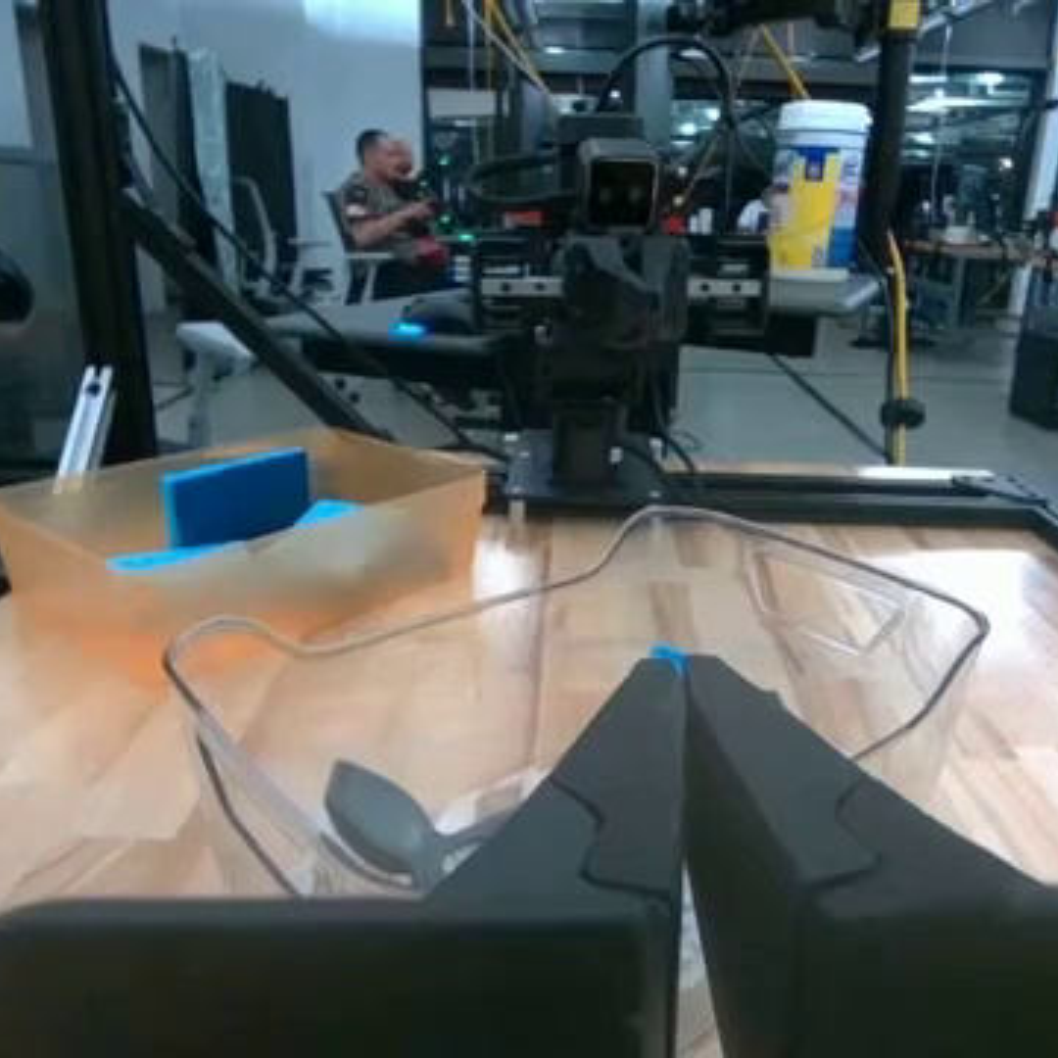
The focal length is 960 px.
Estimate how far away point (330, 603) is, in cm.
55.7
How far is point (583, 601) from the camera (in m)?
0.61
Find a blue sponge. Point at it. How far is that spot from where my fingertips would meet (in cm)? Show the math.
Where the fingertips would meet: pixel (683, 698), depth ≈ 10.9 cm
Blue sponge: pixel (242, 498), depth ≈ 64.5 cm
Ahead = object depth − fingertip depth = 64.5 − 10.9 = 53.6 cm
Right of the fingertips ≈ -24.7 cm
Down from the fingertips ≈ -4.4 cm
Total distance = √(ahead² + right² + down²) = √(53.6² + (-24.7)² + (-4.4)²) = 59.2 cm
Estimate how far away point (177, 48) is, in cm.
532.9
